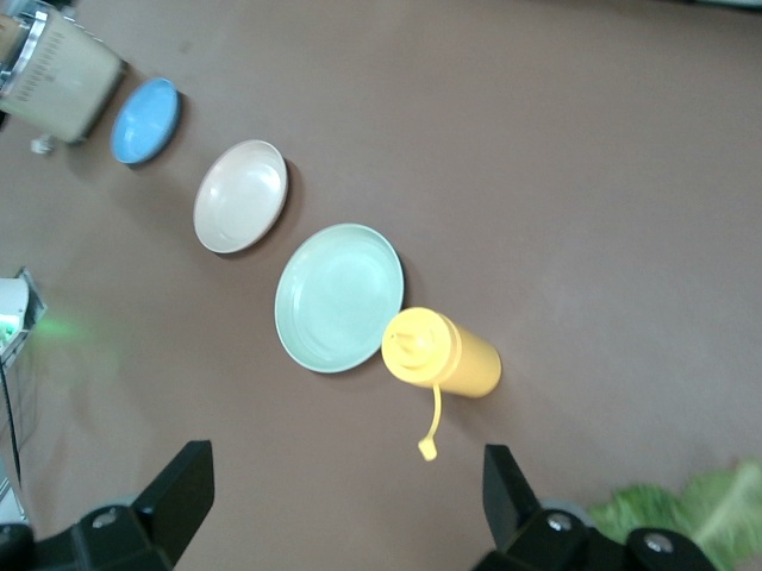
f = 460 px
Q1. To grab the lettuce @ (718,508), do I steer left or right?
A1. Right

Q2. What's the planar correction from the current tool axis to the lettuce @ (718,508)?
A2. Right 11.2 in, then down 5.6 in

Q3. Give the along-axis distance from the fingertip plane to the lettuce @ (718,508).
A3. 7.5 in

